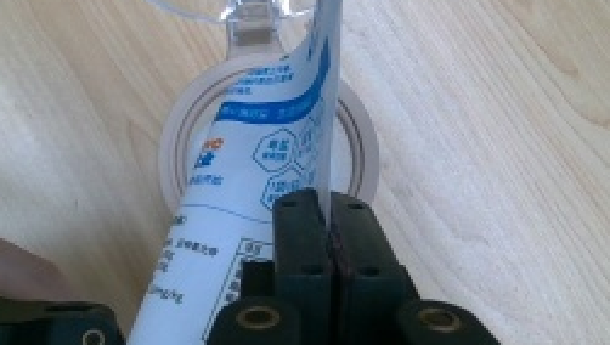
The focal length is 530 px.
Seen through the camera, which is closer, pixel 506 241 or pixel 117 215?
pixel 117 215

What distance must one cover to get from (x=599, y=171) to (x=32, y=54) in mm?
313

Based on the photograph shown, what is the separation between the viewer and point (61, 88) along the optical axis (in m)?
0.275

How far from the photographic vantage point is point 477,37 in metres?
0.304

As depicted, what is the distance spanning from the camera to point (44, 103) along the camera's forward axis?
273 millimetres

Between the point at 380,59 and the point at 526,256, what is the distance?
13.3 centimetres

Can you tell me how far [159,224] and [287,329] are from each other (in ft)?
0.702

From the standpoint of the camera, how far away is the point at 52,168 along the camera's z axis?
268 millimetres

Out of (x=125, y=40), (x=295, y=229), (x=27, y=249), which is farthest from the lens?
(x=125, y=40)

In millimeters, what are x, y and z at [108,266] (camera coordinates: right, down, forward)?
(-102, 48, 264)

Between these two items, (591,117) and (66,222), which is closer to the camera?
(66,222)

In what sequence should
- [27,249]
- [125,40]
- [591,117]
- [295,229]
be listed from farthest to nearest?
1. [591,117]
2. [125,40]
3. [27,249]
4. [295,229]

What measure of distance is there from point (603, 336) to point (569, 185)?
8.4 centimetres

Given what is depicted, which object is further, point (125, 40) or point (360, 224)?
point (125, 40)

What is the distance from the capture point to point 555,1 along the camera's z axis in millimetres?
312

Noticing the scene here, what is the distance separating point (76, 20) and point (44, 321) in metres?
0.215

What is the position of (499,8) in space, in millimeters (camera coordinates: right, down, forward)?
(107, -90, 308)

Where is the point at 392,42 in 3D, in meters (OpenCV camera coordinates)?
(0.047, -0.070, 0.298)

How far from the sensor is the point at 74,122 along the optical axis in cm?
27.3

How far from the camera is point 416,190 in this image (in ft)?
0.944

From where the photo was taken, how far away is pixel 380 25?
299 millimetres

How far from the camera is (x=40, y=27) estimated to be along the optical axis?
0.278 metres

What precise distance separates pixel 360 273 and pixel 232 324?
2.2 cm
